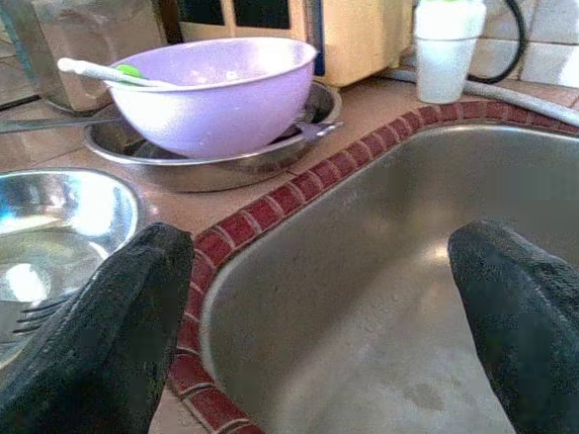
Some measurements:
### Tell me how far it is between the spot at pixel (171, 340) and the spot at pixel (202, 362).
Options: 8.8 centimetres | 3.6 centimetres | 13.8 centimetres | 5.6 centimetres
8.8 centimetres

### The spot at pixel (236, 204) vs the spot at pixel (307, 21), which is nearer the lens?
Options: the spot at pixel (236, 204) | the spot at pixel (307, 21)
the spot at pixel (236, 204)

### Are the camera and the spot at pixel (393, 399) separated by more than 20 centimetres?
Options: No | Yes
Yes

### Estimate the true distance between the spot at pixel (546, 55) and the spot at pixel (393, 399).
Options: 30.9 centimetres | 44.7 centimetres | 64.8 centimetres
30.9 centimetres

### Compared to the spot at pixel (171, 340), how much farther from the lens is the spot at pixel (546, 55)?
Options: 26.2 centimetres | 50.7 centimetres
26.2 centimetres

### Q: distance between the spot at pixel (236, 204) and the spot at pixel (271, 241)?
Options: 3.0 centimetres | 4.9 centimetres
3.0 centimetres

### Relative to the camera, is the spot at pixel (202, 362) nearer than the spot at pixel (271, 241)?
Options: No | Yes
Yes

